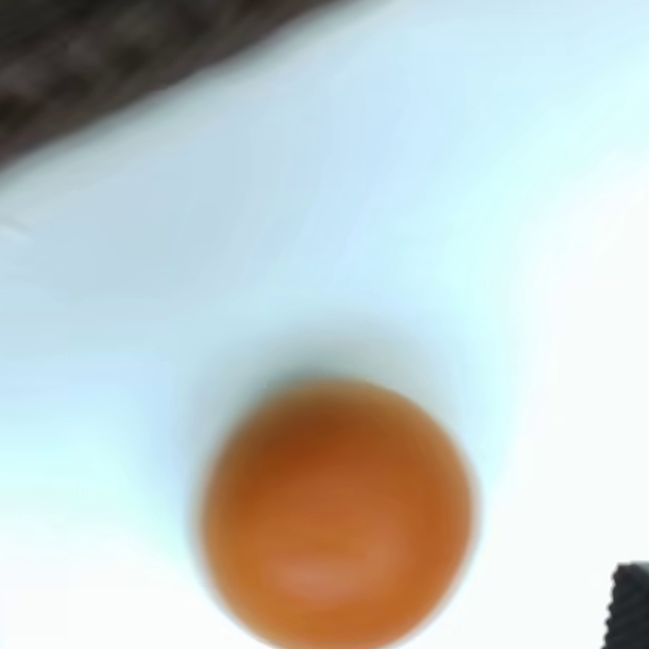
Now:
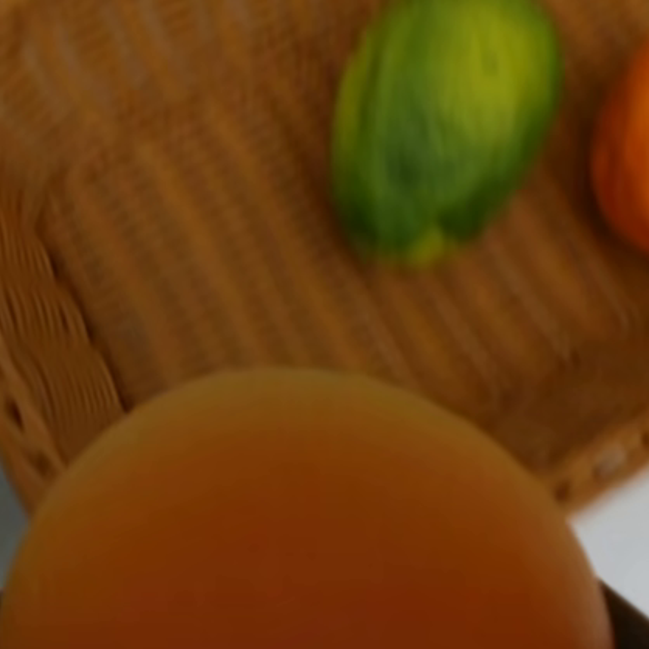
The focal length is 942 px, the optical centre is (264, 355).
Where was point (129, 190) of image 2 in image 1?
out of view
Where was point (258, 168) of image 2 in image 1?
out of view
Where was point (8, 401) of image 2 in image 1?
out of view
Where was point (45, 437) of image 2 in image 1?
out of view
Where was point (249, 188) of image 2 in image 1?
out of view
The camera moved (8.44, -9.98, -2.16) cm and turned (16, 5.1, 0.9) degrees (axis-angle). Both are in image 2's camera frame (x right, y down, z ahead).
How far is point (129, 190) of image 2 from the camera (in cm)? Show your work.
Same point in image 1: out of view, so can't triangulate
Estimated depth: about 30.0 cm
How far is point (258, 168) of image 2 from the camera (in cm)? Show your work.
Same point in image 1: out of view, so can't triangulate
Estimated depth: about 30.3 cm
